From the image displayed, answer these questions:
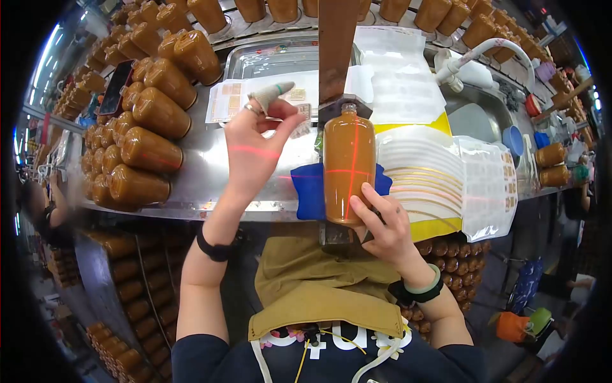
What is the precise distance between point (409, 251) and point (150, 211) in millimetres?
634

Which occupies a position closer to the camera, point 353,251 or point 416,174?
point 416,174

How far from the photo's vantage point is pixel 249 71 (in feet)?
1.40

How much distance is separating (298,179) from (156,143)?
1.073 feet

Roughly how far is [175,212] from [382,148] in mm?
513

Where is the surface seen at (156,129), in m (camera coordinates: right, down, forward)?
(-0.346, -0.123, 0.320)

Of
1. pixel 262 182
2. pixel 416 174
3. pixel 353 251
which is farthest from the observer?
pixel 353 251

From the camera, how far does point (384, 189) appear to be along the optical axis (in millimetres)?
364

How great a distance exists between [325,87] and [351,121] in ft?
0.23

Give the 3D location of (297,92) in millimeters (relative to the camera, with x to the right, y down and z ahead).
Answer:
(-33, -213, 418)

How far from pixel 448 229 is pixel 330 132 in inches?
14.04

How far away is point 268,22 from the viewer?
0.43 m

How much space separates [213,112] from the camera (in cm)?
40.1

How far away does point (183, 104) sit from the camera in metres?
0.41

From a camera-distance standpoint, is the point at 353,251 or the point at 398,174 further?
the point at 353,251

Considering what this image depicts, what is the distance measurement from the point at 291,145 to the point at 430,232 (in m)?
0.38

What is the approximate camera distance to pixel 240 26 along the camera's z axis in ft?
1.41

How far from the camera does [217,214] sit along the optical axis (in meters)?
0.23

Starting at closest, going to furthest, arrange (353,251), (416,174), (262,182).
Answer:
(262,182)
(416,174)
(353,251)

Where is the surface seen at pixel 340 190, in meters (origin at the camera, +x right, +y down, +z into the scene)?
(0.043, 0.008, 0.302)

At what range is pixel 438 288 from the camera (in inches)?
10.74

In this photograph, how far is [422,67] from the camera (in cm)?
41.6

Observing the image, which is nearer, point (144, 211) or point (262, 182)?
point (262, 182)
